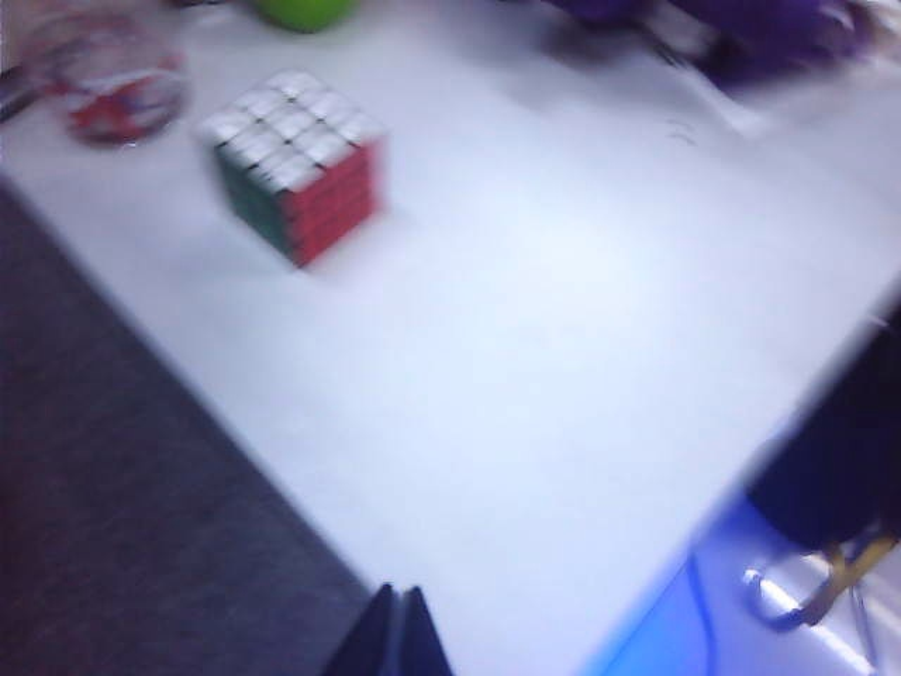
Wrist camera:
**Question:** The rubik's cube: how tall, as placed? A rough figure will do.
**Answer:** 0.06 m.

